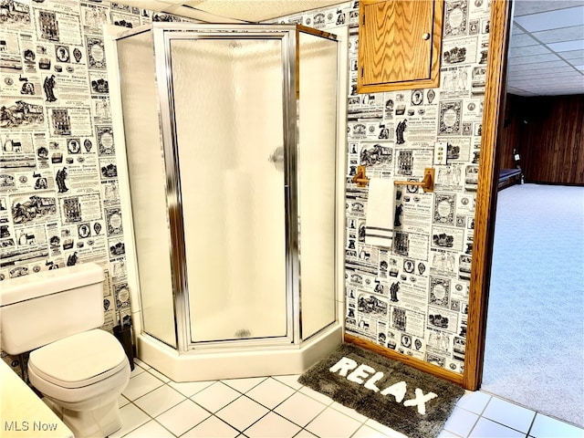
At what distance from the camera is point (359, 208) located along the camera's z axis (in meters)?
2.55

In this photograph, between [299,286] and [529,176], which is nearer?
[299,286]

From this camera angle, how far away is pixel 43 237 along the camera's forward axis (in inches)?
85.2

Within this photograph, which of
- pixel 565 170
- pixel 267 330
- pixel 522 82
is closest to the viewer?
pixel 267 330

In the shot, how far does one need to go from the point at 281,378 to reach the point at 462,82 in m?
1.89

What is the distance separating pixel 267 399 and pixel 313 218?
1.05 m

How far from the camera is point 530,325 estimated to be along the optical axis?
9.67 feet

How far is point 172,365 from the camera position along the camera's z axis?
7.72ft

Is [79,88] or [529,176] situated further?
[529,176]

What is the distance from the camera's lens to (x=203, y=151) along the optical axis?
2.34 m

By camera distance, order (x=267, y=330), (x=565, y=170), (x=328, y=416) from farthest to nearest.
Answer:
(x=565, y=170) > (x=267, y=330) > (x=328, y=416)

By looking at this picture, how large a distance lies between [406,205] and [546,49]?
139 inches

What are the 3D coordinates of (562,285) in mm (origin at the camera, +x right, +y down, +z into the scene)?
(2434, 595, 3660)

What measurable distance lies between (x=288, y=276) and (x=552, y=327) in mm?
2009

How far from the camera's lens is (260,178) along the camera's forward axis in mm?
2377

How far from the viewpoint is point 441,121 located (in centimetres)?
214

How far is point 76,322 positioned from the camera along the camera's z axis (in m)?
2.14

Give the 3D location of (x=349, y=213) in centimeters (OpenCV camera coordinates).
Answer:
(36, -4, 260)

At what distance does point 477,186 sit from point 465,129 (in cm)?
30

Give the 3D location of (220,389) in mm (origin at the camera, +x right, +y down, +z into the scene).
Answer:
(-401, 952, 2275)

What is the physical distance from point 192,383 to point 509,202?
7.43 m

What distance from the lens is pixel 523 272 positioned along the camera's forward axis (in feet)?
13.1
